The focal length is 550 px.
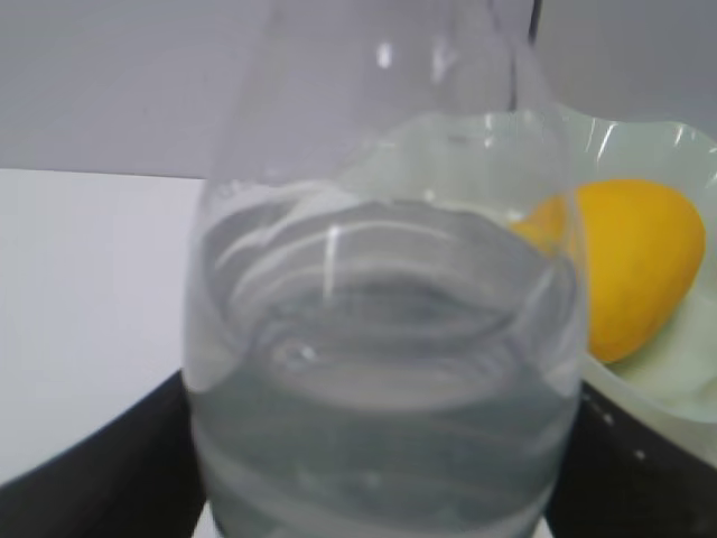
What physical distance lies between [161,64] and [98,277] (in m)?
0.123

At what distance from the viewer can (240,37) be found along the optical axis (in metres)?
0.284

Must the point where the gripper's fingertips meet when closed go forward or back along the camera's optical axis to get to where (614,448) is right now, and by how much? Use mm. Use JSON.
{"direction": "back", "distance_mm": 38}

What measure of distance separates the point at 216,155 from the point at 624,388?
0.252 metres

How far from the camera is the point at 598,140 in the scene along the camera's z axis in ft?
0.949

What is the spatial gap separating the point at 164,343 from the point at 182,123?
0.158m

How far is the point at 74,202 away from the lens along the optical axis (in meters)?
0.304

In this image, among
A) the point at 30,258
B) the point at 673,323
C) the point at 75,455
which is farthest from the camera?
the point at 30,258

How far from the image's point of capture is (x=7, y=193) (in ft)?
1.021

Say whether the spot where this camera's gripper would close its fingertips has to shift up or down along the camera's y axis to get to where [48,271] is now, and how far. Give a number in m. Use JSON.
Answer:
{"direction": "up", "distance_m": 0.025}

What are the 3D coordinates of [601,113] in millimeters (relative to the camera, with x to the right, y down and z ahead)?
(133, -74, 305)

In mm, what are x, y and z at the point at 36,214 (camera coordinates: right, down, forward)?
(-169, -18, 292)

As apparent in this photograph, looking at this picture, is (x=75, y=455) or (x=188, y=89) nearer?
(x=75, y=455)

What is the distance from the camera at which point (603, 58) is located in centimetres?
29.2

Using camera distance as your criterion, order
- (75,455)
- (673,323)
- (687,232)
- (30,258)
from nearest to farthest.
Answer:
(75,455) < (687,232) < (673,323) < (30,258)

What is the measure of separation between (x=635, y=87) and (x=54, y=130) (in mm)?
333

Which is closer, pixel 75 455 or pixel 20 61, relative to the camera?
pixel 75 455

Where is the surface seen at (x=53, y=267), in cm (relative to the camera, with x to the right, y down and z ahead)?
(-13.9, 0.9, 25.4)

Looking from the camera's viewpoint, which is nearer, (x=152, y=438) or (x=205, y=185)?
(x=152, y=438)

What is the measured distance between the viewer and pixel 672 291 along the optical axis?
19.0 centimetres

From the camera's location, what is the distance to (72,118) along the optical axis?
32.8cm

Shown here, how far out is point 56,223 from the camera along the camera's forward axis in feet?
0.935

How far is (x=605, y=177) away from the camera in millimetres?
285

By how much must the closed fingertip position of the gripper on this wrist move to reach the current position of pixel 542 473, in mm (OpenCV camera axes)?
(33, 8, -12)

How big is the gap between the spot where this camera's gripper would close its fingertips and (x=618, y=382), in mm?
81

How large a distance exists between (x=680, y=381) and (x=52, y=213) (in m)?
0.299

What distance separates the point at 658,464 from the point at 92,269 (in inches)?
9.46
